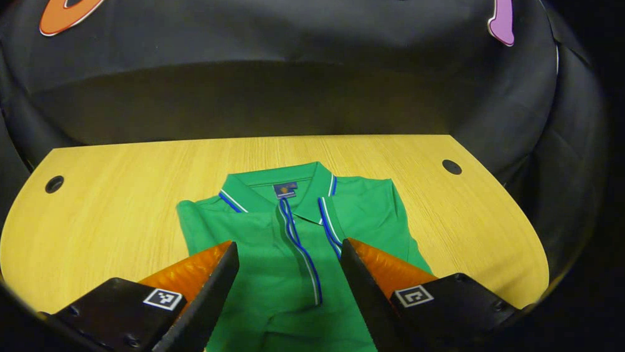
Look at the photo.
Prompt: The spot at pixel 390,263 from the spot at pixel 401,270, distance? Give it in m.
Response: approximately 0.010 m

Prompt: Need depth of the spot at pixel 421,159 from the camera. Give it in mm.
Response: approximately 391 mm

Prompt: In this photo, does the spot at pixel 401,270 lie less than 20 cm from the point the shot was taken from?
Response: yes

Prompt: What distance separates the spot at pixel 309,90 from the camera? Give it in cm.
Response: approximately 30.4 cm

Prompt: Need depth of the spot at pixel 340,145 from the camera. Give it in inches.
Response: approximately 15.8 in

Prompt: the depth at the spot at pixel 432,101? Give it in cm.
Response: approximately 37.4 cm

